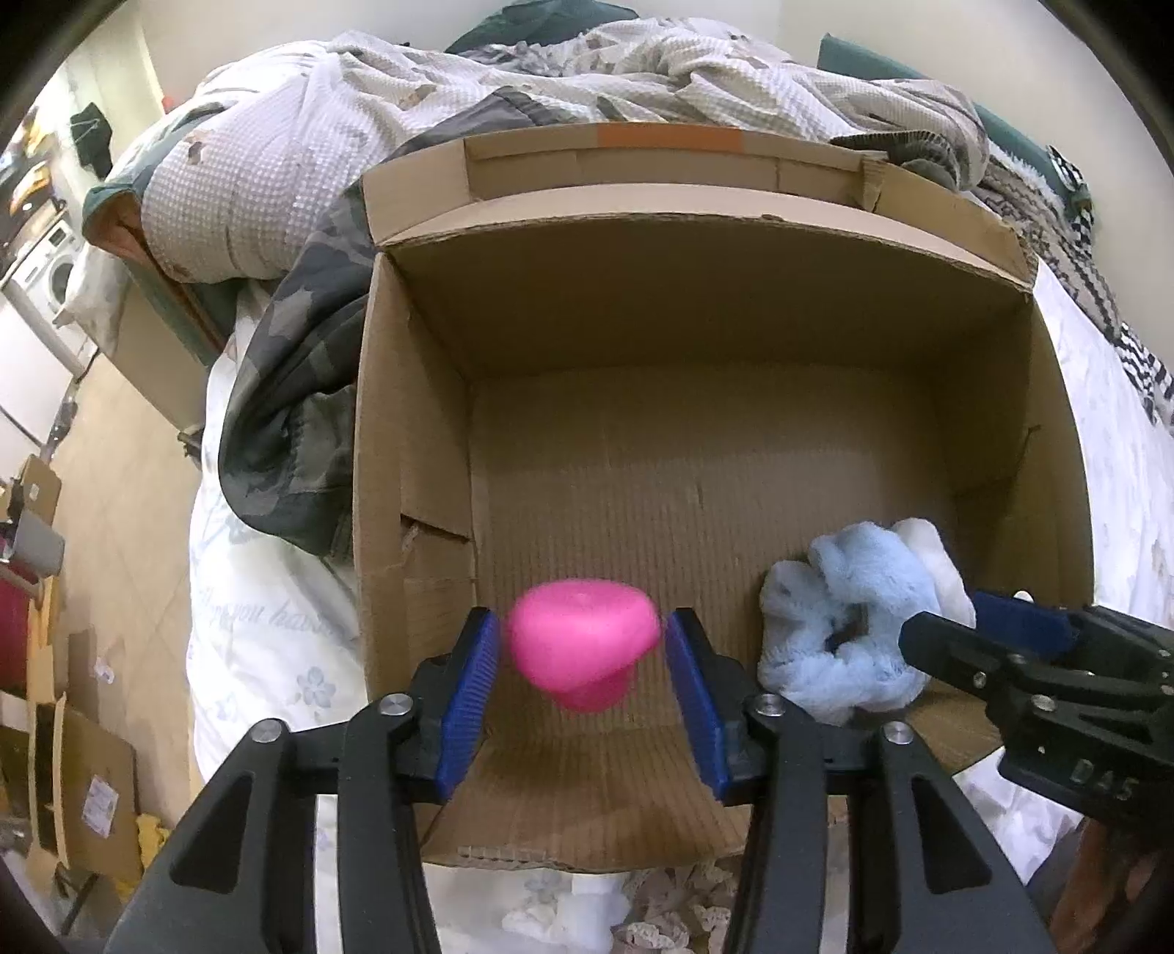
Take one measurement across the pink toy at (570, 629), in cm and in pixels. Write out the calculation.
True size ≈ 3.4 cm
Endpoints: (519, 598), (633, 667)
Apparent size = √((633 - 519)² + (667 - 598)²) = 133 px
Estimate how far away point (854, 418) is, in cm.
21.0
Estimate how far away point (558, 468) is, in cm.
20.9
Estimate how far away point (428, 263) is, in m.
0.125
